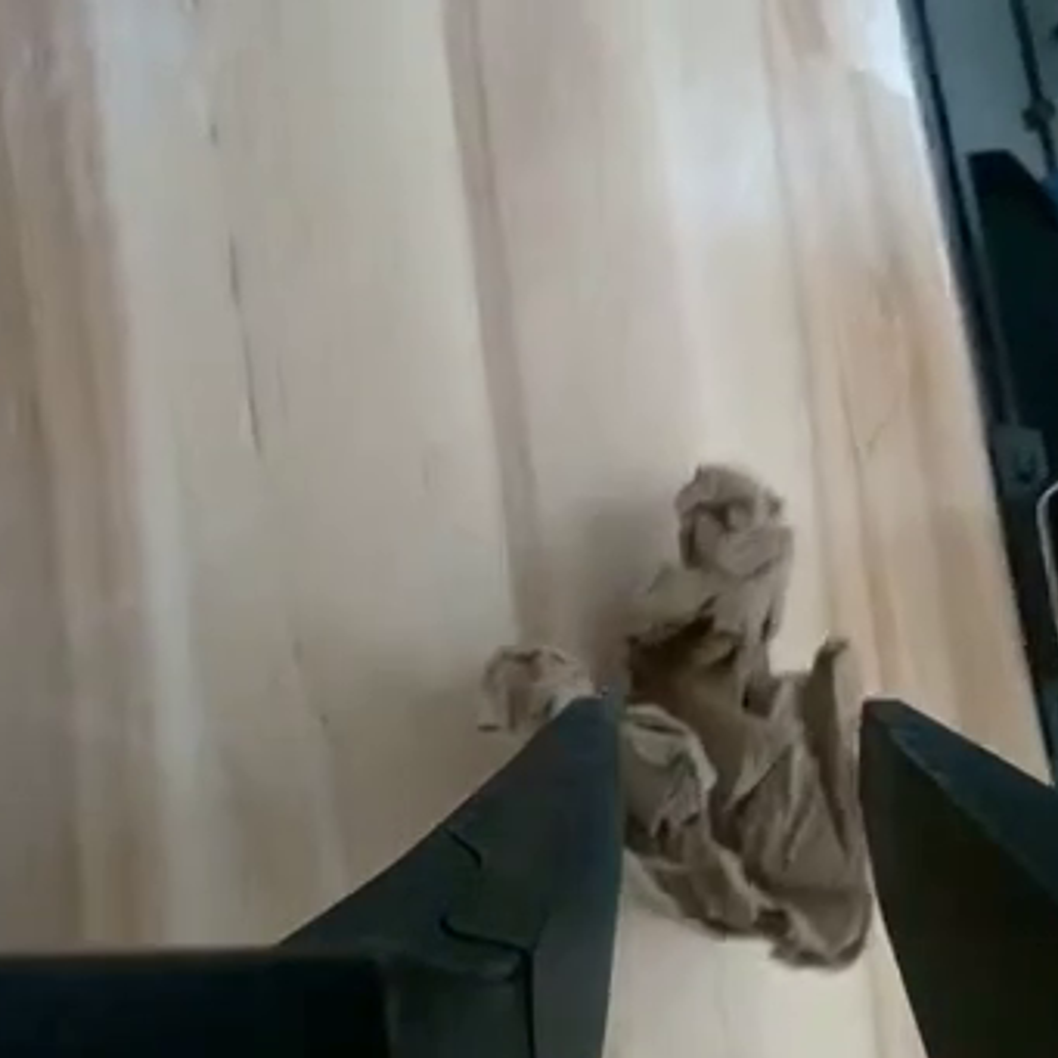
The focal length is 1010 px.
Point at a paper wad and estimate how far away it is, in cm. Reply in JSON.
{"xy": [724, 814], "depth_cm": 13.1}
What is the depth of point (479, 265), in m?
0.147
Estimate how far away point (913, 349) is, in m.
0.228
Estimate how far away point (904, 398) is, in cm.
22.1
